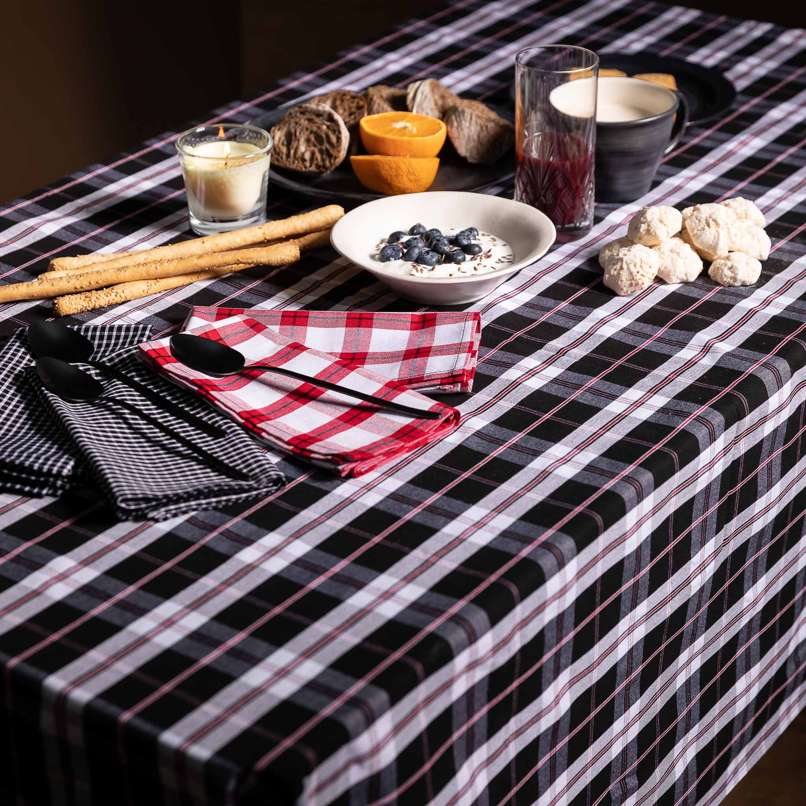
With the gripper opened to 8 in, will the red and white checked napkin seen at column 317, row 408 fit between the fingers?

yes

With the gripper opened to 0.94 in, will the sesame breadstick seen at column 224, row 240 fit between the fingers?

yes

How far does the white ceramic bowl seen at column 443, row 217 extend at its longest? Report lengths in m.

~0.171 m

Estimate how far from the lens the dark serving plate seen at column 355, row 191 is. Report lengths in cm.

~135.1 cm

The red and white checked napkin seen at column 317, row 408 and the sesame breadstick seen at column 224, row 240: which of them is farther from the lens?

the sesame breadstick

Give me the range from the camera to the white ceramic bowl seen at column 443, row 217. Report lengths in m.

~1.274 m

